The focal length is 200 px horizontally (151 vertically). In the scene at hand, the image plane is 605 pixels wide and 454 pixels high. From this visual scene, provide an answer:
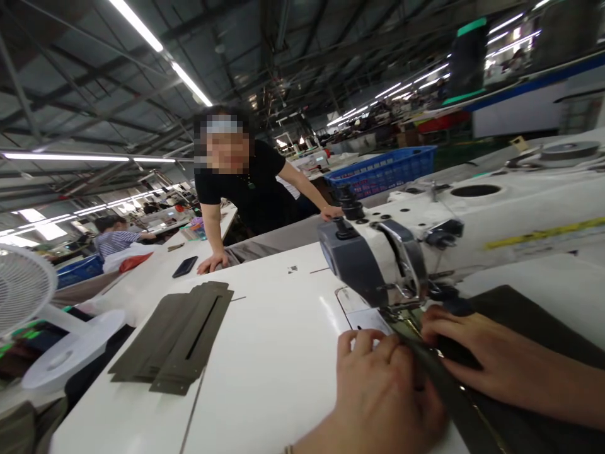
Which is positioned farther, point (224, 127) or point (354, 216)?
point (224, 127)

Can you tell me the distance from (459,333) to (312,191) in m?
0.760

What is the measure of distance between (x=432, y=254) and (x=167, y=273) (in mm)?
1045

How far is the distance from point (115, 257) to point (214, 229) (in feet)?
3.939

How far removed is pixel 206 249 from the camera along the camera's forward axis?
99.0 centimetres

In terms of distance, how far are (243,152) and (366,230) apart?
0.643 meters

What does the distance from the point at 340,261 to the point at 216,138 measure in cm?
68.8

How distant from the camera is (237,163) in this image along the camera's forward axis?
65.8 centimetres

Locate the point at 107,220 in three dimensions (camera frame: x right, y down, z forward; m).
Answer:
(-1.920, -0.080, 1.665)

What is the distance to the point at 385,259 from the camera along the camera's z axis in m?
0.181

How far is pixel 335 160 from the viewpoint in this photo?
325.8 cm

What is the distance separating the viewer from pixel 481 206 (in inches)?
6.91

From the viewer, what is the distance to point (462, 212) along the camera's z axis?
17.3 centimetres

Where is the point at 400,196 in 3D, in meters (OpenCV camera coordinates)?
(0.109, -0.046, 0.244)

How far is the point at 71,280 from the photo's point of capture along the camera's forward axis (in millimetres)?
1853

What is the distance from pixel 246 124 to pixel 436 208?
0.715 metres

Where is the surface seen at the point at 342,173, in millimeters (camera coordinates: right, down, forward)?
(331, -610, 1765)

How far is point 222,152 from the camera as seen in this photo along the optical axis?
628 millimetres

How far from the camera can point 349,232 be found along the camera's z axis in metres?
0.187
